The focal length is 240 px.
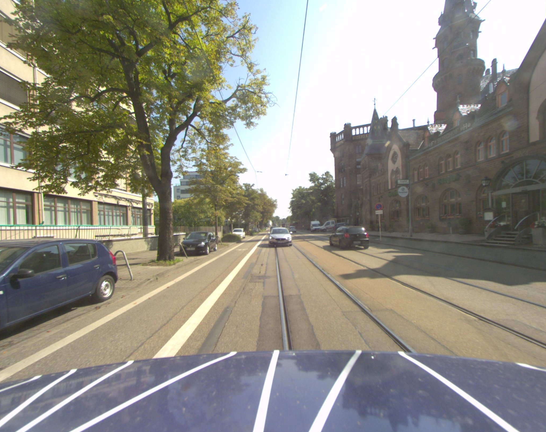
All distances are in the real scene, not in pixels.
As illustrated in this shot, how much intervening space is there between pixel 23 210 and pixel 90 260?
1922 cm

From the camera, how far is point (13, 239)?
55.3 feet

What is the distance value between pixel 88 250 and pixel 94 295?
99cm

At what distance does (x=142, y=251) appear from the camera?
53.3 ft

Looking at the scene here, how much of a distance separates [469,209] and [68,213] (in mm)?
36098

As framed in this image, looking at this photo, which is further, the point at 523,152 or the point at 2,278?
the point at 523,152

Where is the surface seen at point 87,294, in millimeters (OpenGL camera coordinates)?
(-3963, -1683, -5198)

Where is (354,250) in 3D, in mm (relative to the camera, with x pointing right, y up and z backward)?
(5052, -2178, -14838)

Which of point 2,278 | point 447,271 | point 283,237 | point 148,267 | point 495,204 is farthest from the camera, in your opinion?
point 283,237

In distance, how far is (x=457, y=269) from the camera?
815cm

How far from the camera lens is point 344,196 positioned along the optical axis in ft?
182

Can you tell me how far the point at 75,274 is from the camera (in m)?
5.01

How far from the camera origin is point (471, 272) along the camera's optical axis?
7.92 m

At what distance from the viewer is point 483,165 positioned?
17.3 meters

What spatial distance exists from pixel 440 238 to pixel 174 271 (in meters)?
18.6

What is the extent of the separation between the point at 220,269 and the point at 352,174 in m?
49.1

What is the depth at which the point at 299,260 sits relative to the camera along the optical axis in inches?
452

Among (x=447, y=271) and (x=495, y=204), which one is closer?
(x=447, y=271)

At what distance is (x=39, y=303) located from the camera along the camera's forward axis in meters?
4.12

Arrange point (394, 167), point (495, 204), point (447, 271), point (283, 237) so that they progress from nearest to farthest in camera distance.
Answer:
point (447, 271), point (495, 204), point (283, 237), point (394, 167)

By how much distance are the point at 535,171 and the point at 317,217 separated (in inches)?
2501

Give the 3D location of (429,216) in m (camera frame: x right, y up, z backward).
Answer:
(15.56, -0.06, -23.92)

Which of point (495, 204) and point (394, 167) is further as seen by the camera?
point (394, 167)
